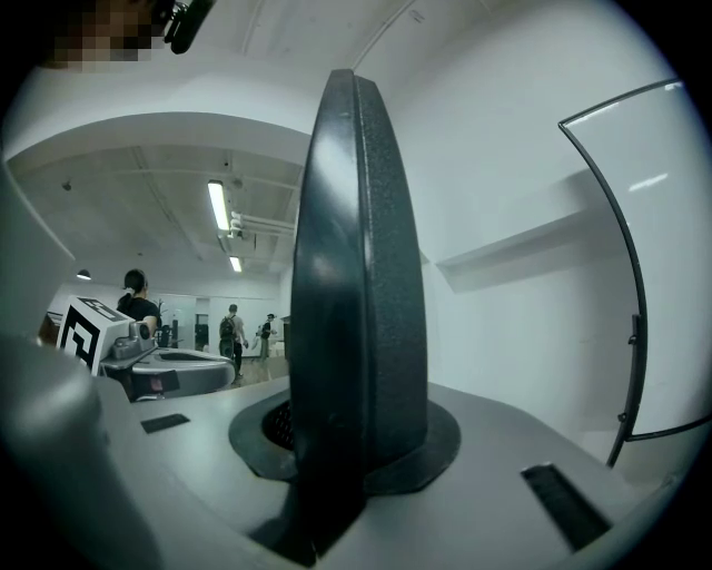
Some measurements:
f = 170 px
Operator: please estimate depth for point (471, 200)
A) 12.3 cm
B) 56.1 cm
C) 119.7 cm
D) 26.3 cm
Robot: B) 56.1 cm
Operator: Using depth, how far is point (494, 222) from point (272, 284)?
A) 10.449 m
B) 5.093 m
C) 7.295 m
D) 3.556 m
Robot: B) 5.093 m
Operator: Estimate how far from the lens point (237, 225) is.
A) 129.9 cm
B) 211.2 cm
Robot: B) 211.2 cm
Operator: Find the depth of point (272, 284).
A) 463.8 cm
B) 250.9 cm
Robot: A) 463.8 cm
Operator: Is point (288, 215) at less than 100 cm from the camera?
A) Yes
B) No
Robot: B) No
